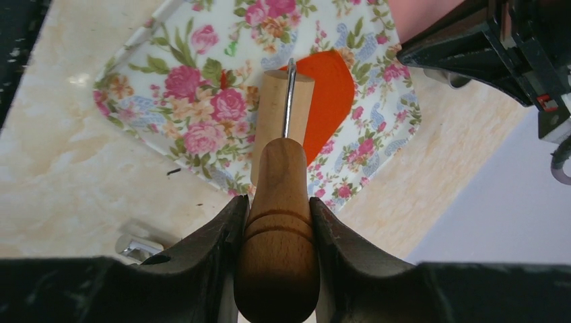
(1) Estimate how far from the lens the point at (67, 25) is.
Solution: Looks like 6.3 in.
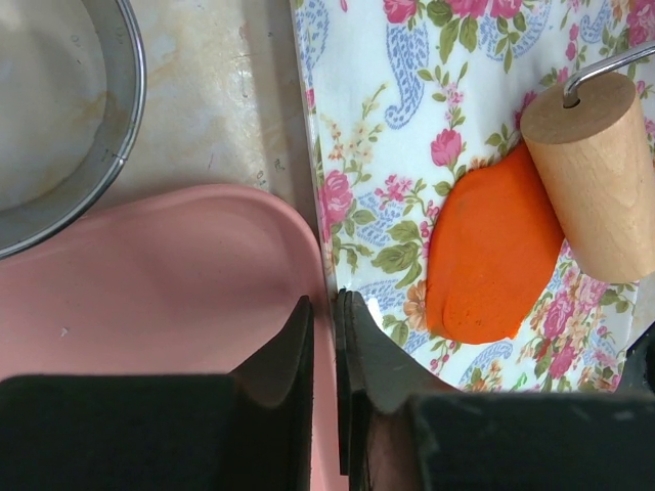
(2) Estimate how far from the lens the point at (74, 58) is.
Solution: Looks like 4.1 in.
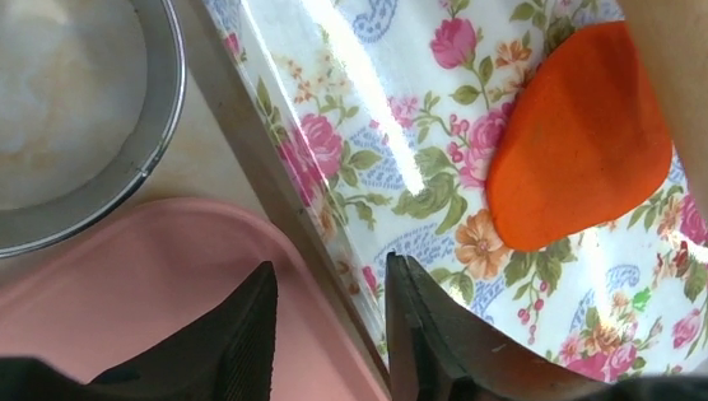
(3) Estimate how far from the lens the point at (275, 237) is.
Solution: Looks like 5.7 in.
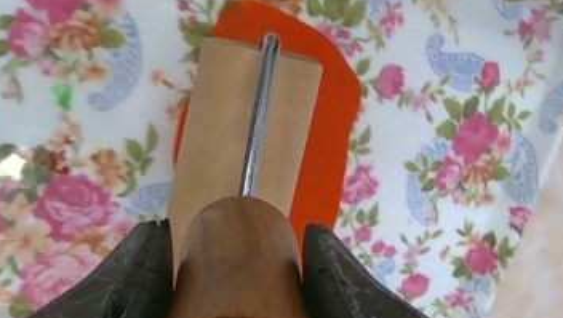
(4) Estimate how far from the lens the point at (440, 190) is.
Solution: Looks like 13.4 in.
